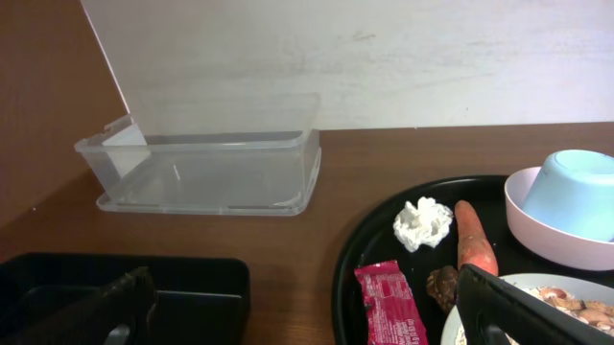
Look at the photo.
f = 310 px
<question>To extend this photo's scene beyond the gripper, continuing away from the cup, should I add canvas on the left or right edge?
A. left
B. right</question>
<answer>A</answer>
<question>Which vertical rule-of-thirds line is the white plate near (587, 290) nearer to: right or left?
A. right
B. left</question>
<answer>A</answer>
